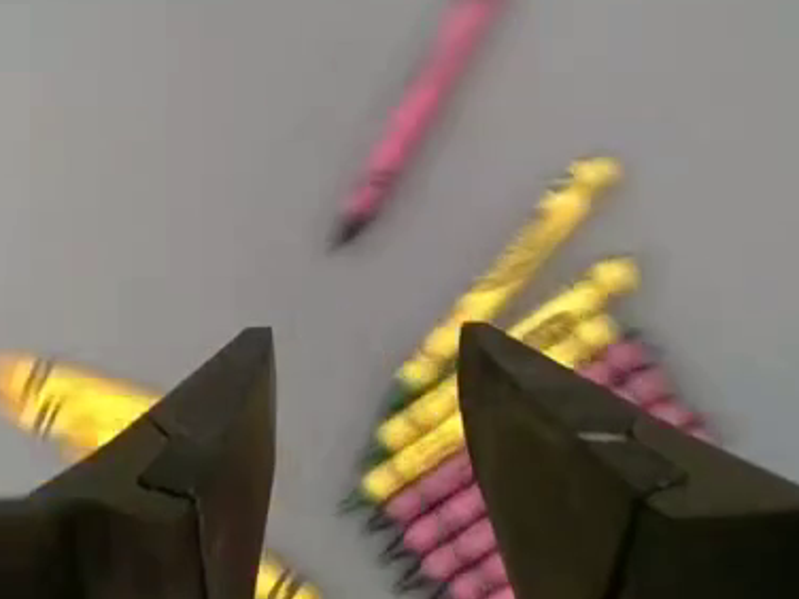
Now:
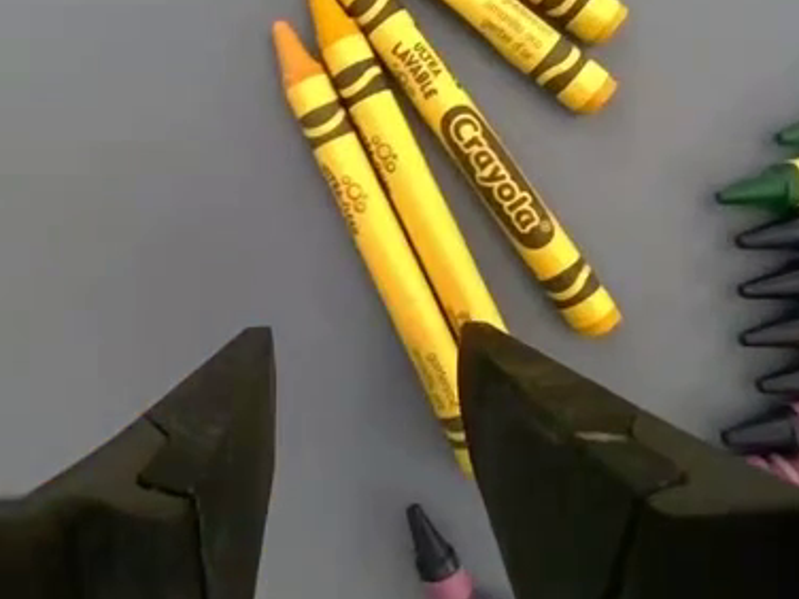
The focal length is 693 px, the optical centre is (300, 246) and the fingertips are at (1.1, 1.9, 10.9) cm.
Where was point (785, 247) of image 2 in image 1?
[389, 526]
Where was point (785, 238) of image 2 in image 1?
[386, 520]
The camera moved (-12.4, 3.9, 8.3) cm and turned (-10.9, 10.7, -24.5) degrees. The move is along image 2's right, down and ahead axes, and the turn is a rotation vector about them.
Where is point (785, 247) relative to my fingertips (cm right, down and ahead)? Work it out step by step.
In image 1: (389, 526)
Lens distortion: small
With the camera's turn undone = (389, 526) rotated by (10.9, -10.7, 24.5) degrees = (170, 371)
Parallax in x = 170 − 785 = -615 px
Pixels from centre = 170 − 300 = -130 px
Depth = (focal length × move right − pixels from centre × move ahead) ÷ parallax = (693 × (-12.4) − (-130) × 8.3) ÷ (-615) = (-8593.2 − (-1079)) ÷ (-615) = -7514.2 ÷ (-615) = 12.2 cm
Right of the camera = (x − centre x) × depth ÷ focal length = (785 − 300) × 12.2 ÷ 693 = 8.5 cm
Down from the camera = (y − centre y) × depth ÷ focal length = (247 − 246) × 12.2 ÷ 693 = 0.0 cm
From the fingertips = (right, down, depth) − fingertips = (8.5, 0.0, 12.2) − (1.1, 1.9, 10.9) = (7.4, -1.9, 1.3) cm
Between the fingers? no
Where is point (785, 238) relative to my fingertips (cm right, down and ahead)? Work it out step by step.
In image 1: (386, 520)
Lens distortion: small
With the camera's turn undone = (386, 520) rotated by (10.9, -10.7, 24.5) degrees = (170, 365)
Parallax in x = 170 − 785 = -615 px
Pixels from centre = 170 − 300 = -130 px
Depth = (focal length × move right − pixels from centre × move ahead) ÷ parallax = (693 × (-12.4) − (-130) × 8.3) ÷ (-615) = (-8593.2 − (-1079)) ÷ (-615) = -7514.2 ÷ (-615) = 12.2 cm
Right of the camera = (x − centre x) × depth ÷ focal length = (785 − 300) × 12.2 ÷ 693 = 8.5 cm
Down from the camera = (y − centre y) × depth ÷ focal length = (238 − 246) × 12.2 ÷ 693 = -0.1 cm
From the fingertips = (right, down, depth) − fingertips = (8.5, -0.1, 12.2) − (1.1, 1.9, 10.9) = (7.4, -2.0, 1.3) cm
Between the fingers? no
